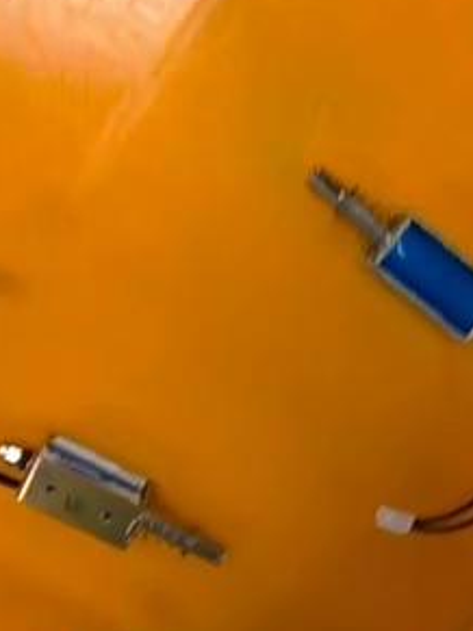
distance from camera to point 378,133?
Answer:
0.203 meters
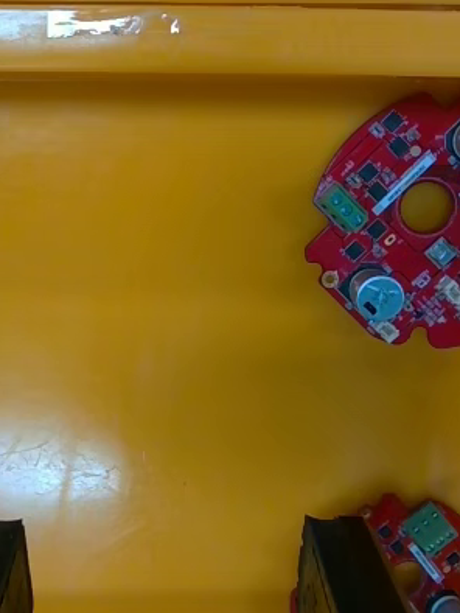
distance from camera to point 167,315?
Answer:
0.235 meters
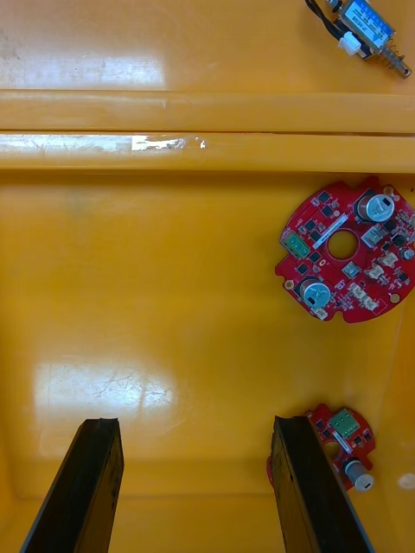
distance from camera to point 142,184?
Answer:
0.210 meters
